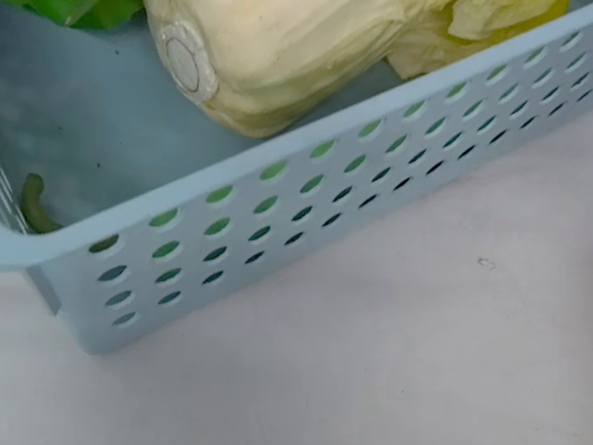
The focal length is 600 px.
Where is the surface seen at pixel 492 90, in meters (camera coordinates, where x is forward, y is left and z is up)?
(0.181, -0.054, 0.034)

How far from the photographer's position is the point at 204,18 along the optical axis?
6.93 inches

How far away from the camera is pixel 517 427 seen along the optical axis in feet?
0.640

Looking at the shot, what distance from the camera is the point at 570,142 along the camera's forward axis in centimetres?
25.4

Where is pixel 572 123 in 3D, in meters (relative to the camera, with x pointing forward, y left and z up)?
(0.259, -0.110, 0.036)

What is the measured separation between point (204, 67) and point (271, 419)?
10.4 cm

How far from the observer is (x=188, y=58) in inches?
7.46

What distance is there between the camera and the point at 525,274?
222 mm

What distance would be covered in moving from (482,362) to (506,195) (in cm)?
6.5

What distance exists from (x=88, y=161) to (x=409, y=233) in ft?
0.393

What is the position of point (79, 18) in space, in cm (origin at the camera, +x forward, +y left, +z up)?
(19.4, 7.2, 6.2)

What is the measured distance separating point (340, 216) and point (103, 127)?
0.097 meters

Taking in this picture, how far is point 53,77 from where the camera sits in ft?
0.747

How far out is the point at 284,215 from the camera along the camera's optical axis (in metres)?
0.170

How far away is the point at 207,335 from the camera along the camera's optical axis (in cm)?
19.0

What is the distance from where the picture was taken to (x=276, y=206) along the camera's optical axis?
0.163 meters
